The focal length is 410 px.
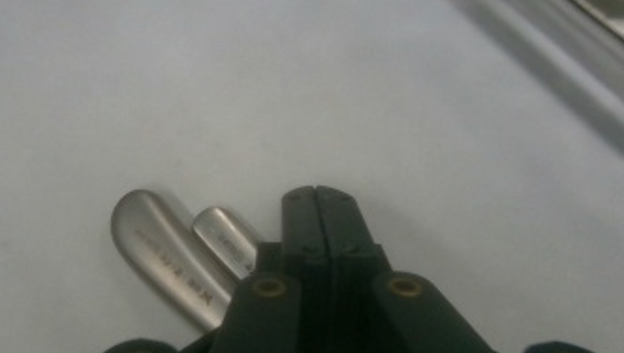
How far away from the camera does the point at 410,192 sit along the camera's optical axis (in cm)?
11.4

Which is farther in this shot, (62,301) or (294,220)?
(62,301)

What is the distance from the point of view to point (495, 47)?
0.411 feet

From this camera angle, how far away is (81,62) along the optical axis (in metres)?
0.126

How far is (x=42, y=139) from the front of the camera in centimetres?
12.0

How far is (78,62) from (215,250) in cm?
8.3

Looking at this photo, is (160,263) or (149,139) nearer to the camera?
(160,263)

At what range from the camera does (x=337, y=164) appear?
116mm

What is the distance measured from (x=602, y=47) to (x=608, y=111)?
0.019 meters

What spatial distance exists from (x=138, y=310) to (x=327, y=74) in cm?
8.7

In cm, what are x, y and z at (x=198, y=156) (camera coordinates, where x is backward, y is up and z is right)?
(-11.7, 0.6, -3.3)

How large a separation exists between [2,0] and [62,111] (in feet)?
0.166

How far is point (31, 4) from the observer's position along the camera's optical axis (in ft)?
0.436

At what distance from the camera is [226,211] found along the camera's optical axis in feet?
0.357

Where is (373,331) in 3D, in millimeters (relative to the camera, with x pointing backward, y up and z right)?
(-68, -26, 10)

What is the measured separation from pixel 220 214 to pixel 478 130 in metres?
0.075

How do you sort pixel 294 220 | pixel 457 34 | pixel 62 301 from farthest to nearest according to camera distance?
pixel 457 34, pixel 62 301, pixel 294 220

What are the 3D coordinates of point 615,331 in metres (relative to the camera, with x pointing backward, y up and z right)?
(-0.104, -0.038, 0.074)

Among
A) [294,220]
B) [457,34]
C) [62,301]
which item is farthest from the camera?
[457,34]

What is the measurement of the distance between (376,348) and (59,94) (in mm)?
120

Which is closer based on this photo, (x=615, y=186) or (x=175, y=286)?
(x=175, y=286)

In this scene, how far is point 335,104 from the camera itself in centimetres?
12.1

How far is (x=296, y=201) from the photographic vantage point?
9.1 centimetres
